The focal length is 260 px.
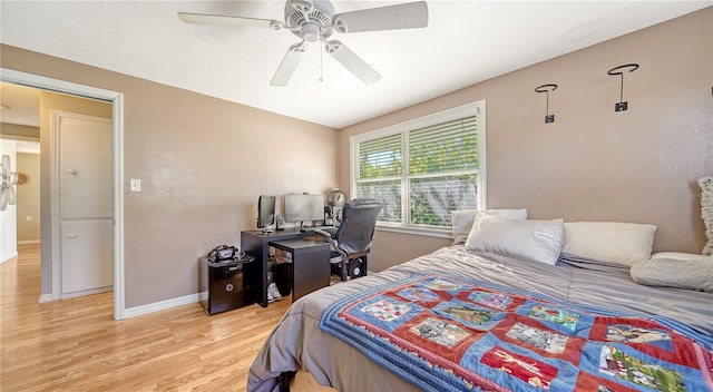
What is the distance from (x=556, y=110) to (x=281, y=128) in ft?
9.80

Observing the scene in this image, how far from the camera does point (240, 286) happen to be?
257 centimetres

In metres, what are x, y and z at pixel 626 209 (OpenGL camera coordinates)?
(1.86, -0.10, -1.77)

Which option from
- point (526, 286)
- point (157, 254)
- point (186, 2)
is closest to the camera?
point (526, 286)

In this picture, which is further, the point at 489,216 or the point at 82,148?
the point at 82,148

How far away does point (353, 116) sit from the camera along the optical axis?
3574 millimetres

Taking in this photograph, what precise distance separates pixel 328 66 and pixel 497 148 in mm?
1733

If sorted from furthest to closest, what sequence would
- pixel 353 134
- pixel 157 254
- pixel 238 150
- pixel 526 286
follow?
pixel 353 134
pixel 238 150
pixel 157 254
pixel 526 286

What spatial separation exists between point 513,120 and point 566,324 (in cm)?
197

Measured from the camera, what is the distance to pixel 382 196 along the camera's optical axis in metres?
3.59

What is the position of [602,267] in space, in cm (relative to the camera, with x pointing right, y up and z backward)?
(149, -43, -155)

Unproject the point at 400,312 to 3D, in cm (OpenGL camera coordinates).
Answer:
(16, -43, -96)

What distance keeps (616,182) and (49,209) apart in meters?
5.22

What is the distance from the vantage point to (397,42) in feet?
6.27

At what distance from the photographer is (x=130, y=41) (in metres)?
1.90

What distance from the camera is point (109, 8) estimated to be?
1.58m

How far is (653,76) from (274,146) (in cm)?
349

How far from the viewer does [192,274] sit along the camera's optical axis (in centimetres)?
273

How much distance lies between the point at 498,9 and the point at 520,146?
1.15 m

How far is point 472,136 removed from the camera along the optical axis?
2.61 metres

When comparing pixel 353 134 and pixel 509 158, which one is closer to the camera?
pixel 509 158

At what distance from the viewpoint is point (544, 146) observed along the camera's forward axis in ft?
7.02

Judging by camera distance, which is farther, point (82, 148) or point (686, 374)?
point (82, 148)
